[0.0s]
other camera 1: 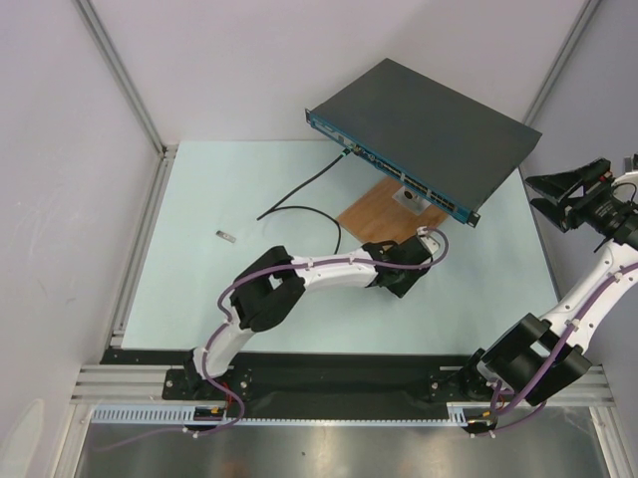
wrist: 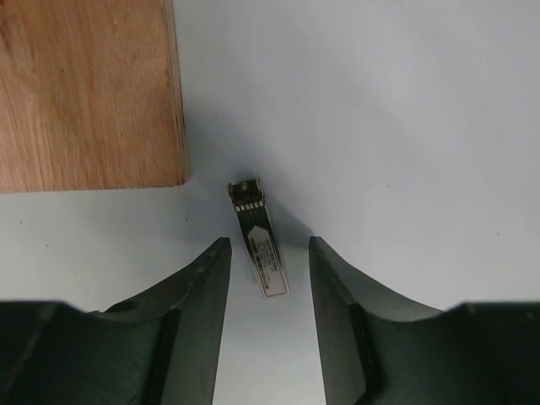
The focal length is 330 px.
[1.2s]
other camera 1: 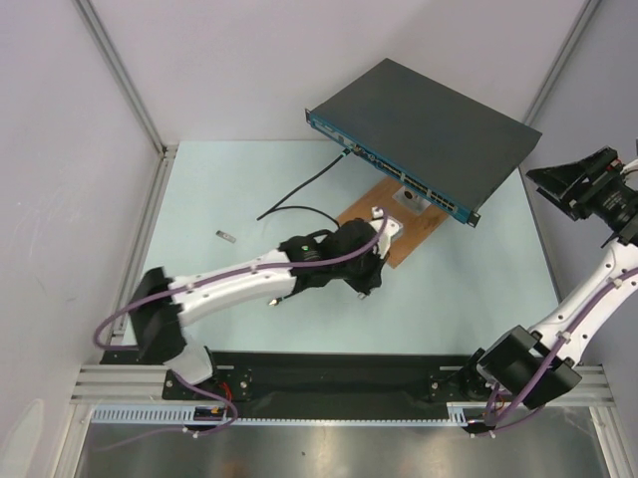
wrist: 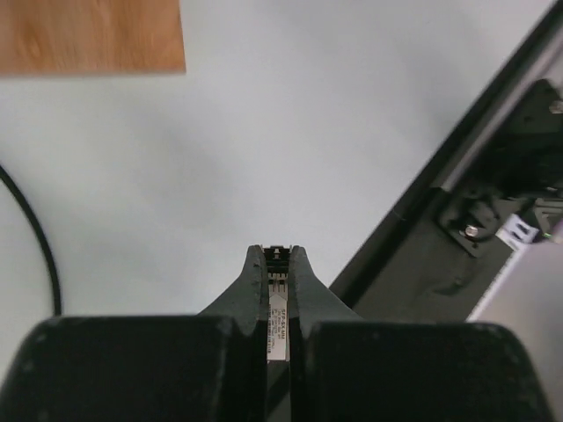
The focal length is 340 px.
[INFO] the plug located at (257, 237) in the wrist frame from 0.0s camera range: 6 inches
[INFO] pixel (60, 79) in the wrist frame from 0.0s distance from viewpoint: 5 inches
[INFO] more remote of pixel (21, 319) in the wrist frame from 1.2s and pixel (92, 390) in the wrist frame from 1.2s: pixel (21, 319) in the wrist frame from 1.2s
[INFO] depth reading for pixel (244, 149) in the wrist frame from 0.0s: 5 inches
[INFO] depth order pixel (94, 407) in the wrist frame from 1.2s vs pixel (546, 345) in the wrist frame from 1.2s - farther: pixel (546, 345) in the wrist frame from 1.2s
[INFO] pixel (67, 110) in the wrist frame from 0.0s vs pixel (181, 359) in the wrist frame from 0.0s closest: pixel (181, 359) in the wrist frame from 0.0s
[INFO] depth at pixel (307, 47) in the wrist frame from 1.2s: 12 inches
